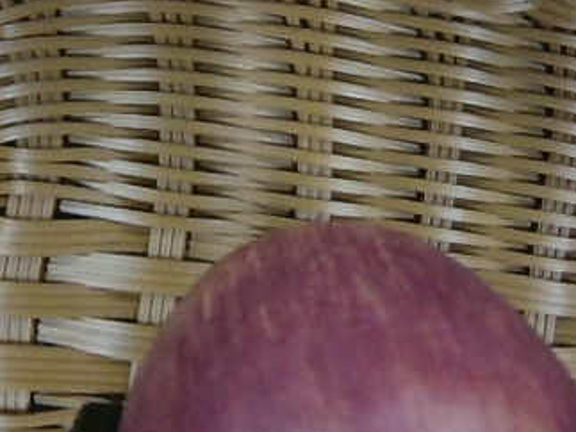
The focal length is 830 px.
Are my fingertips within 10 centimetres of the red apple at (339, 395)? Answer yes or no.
yes
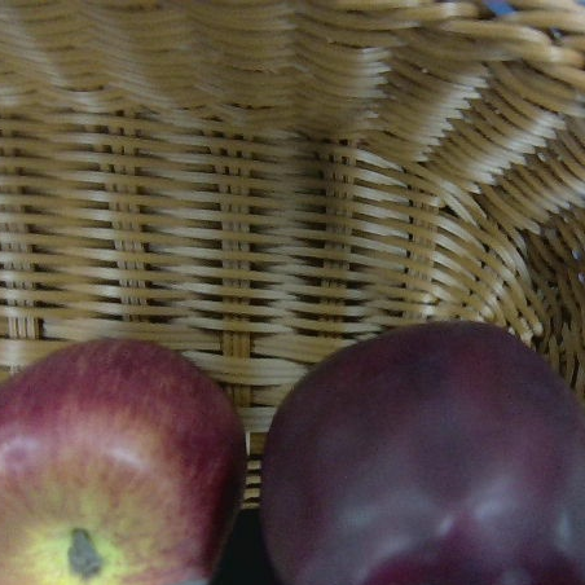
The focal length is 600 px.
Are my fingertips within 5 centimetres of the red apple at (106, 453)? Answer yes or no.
no
